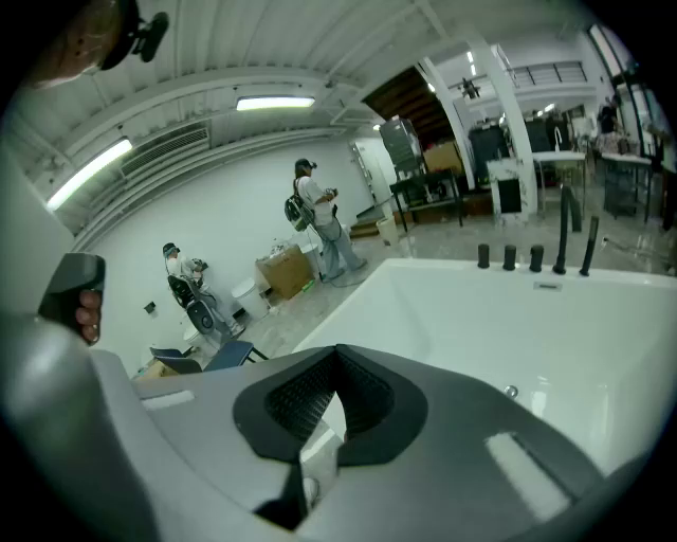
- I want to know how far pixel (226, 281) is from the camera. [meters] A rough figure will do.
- around 2.53 meters
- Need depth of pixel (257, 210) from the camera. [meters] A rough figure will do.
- around 2.84 meters
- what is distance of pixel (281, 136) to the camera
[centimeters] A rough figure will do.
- around 252 centimeters
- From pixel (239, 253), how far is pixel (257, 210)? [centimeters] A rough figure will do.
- around 91 centimeters
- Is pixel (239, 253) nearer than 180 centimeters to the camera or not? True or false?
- false
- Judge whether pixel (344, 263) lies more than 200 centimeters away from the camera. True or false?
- true
